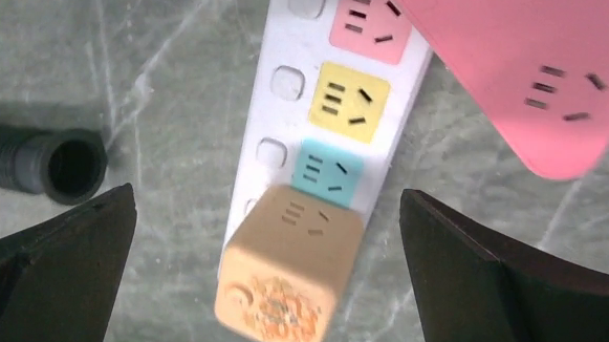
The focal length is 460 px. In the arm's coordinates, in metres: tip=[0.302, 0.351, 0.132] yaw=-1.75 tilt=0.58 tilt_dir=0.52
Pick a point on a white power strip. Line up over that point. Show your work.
White power strip: pixel (344, 57)
Where the gripper would land: (344, 108)
Error right in the picture ≈ -0.002 m
Error up in the picture ≈ 0.025 m
Picture right, in the arm's axes = (cos(yaw), sin(yaw)) = (cos(-1.75), sin(-1.75)) = (-0.178, -0.984)
Picture up, in the arm's axes = (-sin(yaw), cos(yaw)) = (0.984, -0.178)
Move = error right × picture right + error up × picture up = -0.002 × (-0.178, -0.984) + 0.025 × (0.984, -0.178) = (0.025, -0.002) m
Target = tip + move = (0.302, 0.351) + (0.025, -0.002) = (0.327, 0.349) m
Length of the move = √(0.025² + (-0.002)²) = 0.025 m
Lined up before the move (within 0.02 m)? 0.025 ≥ 0.02, so no
